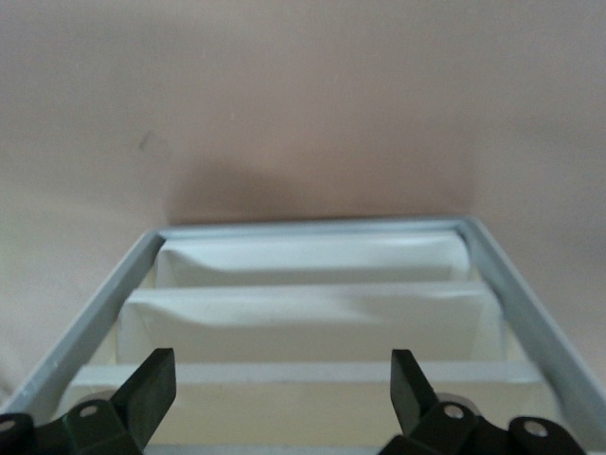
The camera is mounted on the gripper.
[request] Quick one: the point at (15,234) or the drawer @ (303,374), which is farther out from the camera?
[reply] The point at (15,234).
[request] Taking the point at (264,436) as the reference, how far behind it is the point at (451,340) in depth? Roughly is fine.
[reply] 5 centimetres.
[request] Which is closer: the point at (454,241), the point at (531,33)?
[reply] The point at (531,33).
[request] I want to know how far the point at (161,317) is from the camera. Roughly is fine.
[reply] 26 centimetres.
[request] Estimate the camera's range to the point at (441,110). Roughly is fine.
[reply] 27 centimetres.
